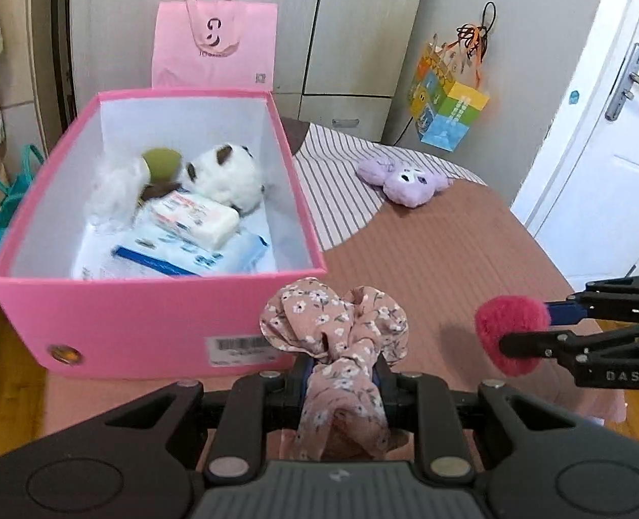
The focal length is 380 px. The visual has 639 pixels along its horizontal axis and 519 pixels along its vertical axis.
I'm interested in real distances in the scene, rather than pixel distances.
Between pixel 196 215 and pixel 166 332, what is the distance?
14.2cm

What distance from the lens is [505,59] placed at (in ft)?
2.486

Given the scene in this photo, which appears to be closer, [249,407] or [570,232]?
[249,407]

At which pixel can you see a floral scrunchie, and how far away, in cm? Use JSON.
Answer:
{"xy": [338, 327], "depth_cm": 13.9}

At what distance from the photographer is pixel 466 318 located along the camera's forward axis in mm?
351

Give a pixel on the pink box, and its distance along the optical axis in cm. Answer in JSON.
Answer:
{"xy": [131, 322], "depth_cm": 19.9}

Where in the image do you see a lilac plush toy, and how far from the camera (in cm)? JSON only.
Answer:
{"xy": [404, 183], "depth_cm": 44.6}

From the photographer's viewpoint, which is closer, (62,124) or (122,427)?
(122,427)

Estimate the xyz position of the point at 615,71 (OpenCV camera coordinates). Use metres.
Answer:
(0.659, -0.434, 0.573)

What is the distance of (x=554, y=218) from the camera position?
0.882 metres

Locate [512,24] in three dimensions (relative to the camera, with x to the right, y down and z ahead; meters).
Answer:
(0.466, -0.585, 0.706)

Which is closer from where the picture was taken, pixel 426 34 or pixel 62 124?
pixel 62 124

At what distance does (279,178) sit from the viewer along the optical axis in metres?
0.327

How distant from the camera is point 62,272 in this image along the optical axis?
273mm

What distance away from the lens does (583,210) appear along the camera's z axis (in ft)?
2.885

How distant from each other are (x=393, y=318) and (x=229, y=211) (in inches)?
8.89

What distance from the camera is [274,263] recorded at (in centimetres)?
35.2

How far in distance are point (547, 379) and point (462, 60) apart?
33.31 inches

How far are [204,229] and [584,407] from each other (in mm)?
402

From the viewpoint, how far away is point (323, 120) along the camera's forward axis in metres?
1.234
